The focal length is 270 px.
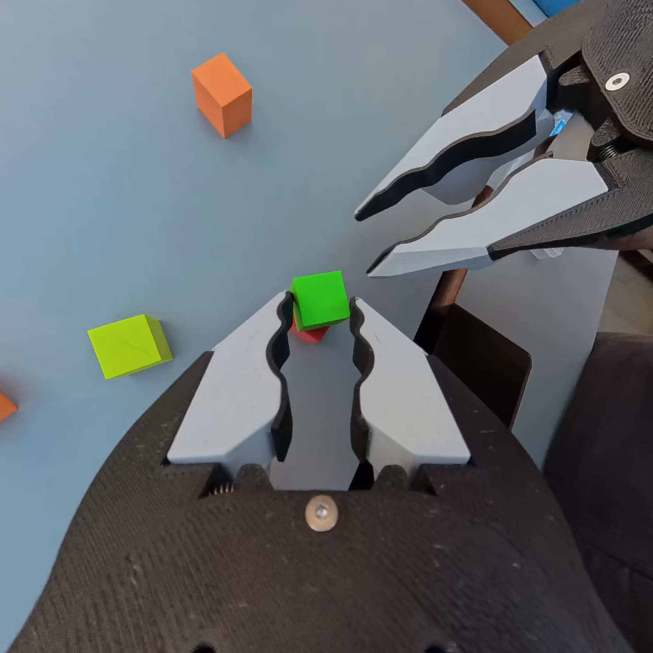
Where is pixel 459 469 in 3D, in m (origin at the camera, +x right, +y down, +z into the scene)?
(0.030, 0.032, 0.062)

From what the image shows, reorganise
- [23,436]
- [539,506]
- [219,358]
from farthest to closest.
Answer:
[23,436]
[219,358]
[539,506]

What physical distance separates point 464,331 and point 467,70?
0.245 metres

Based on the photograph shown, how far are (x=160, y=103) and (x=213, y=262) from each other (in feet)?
0.354

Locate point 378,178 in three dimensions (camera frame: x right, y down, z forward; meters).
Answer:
(0.041, -0.118, 0.218)

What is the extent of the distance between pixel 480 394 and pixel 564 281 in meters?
0.149

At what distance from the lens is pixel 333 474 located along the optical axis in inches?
7.29

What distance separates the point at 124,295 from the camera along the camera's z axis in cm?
16.1

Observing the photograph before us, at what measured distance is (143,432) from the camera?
68 mm

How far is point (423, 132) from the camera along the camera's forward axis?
235mm

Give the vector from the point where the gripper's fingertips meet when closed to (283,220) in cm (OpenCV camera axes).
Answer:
(-3.0, -6.0, 4.0)

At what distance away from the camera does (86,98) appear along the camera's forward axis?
0.165 metres

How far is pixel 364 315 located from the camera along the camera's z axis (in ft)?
0.379

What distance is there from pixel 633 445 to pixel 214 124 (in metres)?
0.379

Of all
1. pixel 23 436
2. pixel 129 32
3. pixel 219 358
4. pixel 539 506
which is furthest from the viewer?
pixel 129 32

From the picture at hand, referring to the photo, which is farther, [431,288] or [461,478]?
[431,288]

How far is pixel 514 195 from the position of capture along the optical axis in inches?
4.50

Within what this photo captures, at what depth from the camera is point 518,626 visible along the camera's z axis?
38mm

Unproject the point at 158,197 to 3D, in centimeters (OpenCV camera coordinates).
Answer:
(-10.5, -8.0, 17.1)

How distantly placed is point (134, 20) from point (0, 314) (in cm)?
20.0

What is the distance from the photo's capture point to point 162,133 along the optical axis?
17.5 centimetres

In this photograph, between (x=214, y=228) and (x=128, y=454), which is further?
(x=214, y=228)

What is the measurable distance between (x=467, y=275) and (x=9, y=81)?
1.062 feet

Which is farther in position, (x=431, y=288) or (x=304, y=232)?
(x=431, y=288)

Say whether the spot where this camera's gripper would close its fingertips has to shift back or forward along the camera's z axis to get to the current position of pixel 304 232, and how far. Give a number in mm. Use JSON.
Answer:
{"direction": "forward", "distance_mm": 44}

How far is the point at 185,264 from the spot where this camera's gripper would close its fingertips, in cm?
9.4

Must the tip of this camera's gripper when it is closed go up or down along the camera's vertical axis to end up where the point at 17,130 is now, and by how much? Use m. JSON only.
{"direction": "up", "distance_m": 0.095}
